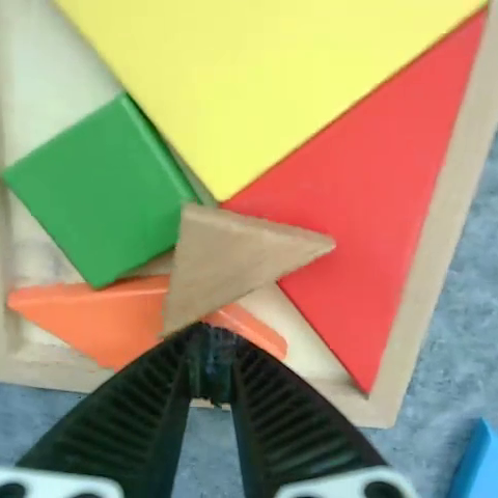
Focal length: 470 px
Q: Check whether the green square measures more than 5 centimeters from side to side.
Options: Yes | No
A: No
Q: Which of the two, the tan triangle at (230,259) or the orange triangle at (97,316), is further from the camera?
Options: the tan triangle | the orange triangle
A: the orange triangle
